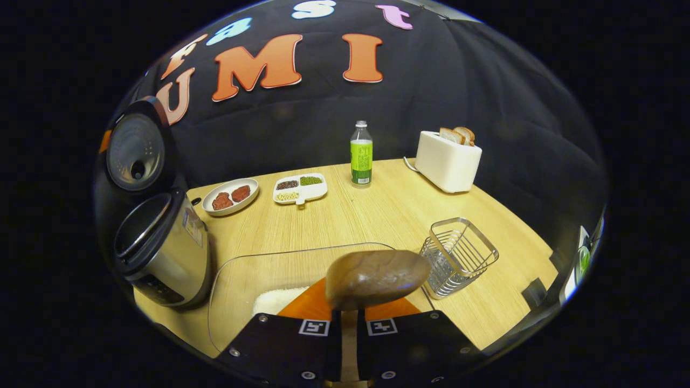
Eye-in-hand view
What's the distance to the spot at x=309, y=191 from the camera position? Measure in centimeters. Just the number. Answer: 47.1
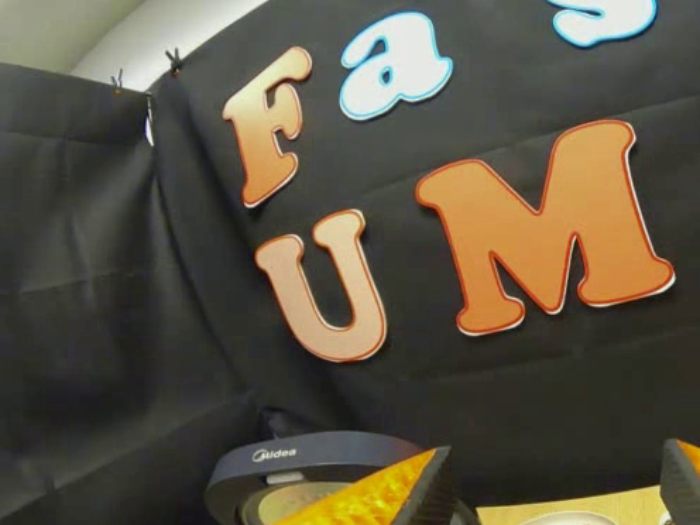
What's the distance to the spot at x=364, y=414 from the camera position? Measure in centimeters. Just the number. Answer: 88.0
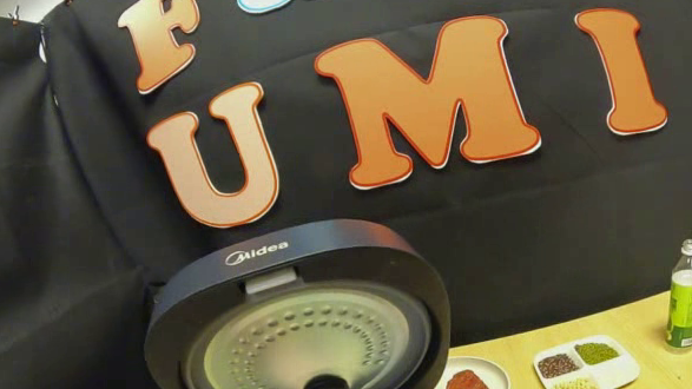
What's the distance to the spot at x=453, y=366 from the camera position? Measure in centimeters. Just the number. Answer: 58.2
